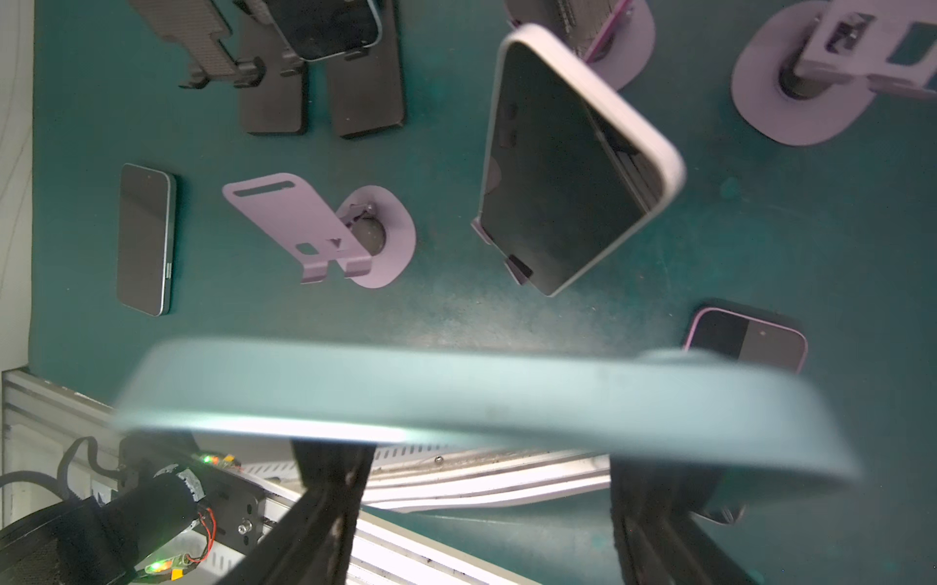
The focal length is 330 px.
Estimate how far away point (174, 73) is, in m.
0.34
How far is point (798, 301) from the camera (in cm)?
23.1
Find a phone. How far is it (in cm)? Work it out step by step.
Position in the image: (148, 185)
Edges: (143, 312), (148, 168)
Apparent size = √((148 - 143)² + (312 - 168)²) = 144 px
Actual size ≈ 14.7 cm
Distance from the camera = focal length × actual size / apparent size = 330 × 14.7 / 144 = 33.7 cm
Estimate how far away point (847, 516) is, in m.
0.23
